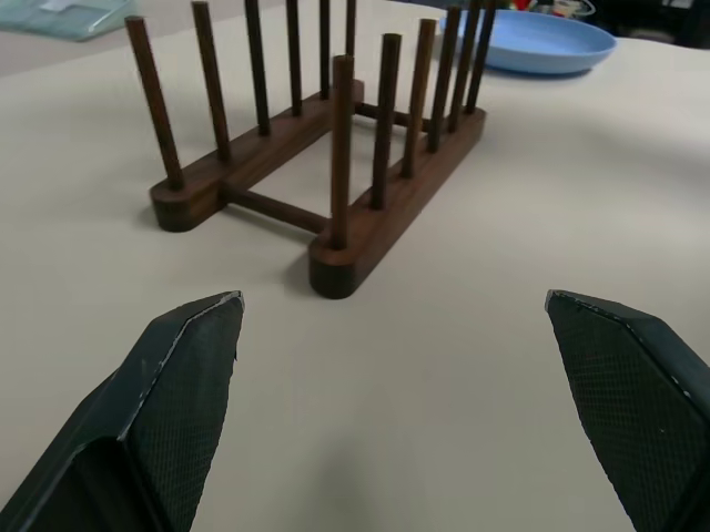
1. Depth reading at the spot at [285, 119]? A rough figure will do.
About 30 cm
2. Find which of the spot at [367, 277] and the spot at [662, 403] lies farther from the camera.
The spot at [367, 277]
3. How far from the camera would you say the spot at [608, 473] is? A rough figure will do.
About 8 cm
4. From the camera, how far is the spot at [303, 265]? A rough figure will do.
About 21 cm
5. Camera distance of the spot at [214, 438]? A rough figure will do.
About 8 cm
